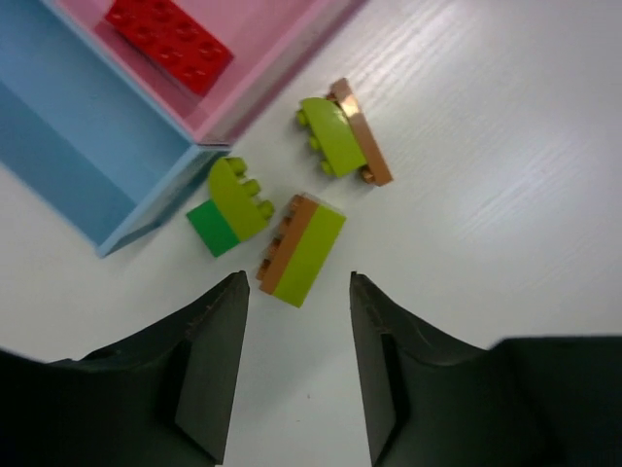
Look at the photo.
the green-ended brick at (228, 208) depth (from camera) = 0.223 m
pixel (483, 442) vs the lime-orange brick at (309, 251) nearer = pixel (483, 442)
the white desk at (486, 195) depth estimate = 0.252 m
